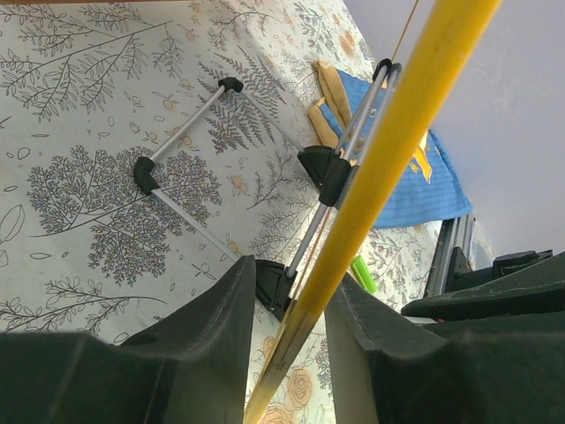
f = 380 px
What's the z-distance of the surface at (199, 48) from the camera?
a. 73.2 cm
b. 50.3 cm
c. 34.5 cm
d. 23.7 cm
c
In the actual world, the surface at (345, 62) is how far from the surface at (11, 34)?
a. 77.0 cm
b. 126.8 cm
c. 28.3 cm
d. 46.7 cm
d
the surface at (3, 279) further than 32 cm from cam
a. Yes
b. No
b
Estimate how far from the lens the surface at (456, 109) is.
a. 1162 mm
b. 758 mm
b
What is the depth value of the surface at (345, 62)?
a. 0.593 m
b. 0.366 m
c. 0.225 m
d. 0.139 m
a
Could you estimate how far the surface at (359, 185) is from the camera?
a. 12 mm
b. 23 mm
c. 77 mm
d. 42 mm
c
